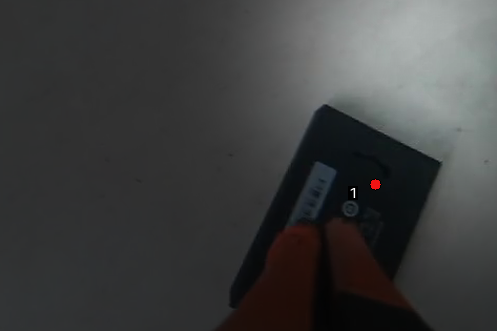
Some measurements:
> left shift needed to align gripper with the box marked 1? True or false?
False
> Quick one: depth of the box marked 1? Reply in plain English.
The camera is 193 mm from the box marked 1.
